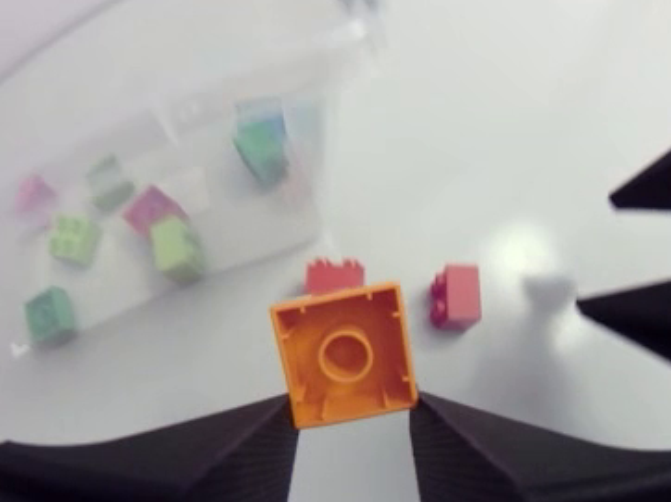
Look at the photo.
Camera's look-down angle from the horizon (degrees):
68 degrees
